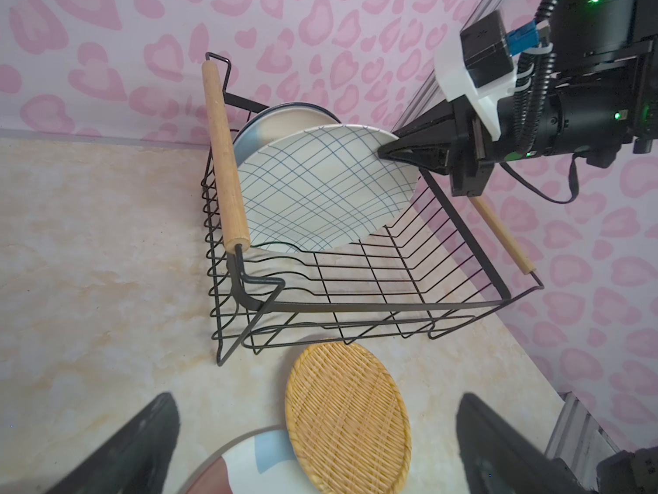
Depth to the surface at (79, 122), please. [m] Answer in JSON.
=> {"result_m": 0.425}
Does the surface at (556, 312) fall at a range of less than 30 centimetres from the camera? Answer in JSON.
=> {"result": false}
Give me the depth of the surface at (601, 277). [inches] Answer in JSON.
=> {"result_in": 25.0}
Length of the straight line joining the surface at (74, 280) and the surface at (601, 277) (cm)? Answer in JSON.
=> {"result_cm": 89.9}
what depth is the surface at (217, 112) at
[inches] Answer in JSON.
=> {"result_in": 10.7}
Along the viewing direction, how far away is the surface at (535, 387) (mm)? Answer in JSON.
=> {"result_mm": 630}
